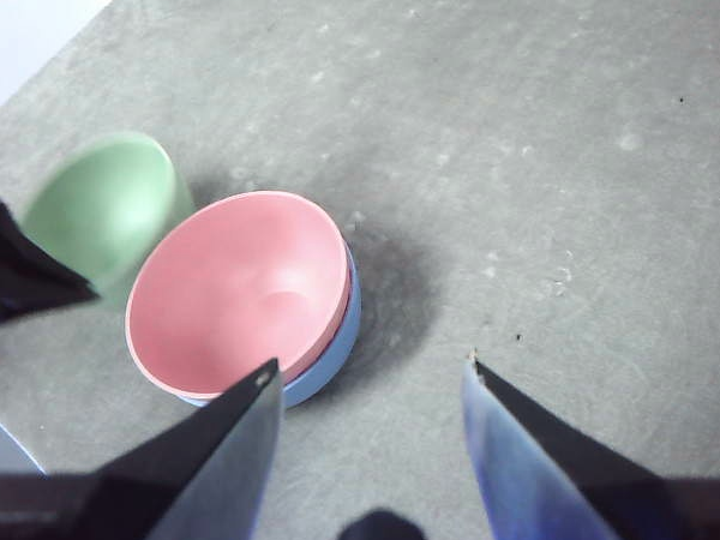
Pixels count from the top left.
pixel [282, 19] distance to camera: 637 mm.
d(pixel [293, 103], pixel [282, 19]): 151 mm.
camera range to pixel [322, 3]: 632 mm.
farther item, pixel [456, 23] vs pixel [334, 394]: Pixel [456, 23].
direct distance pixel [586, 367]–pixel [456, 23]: 374 mm.
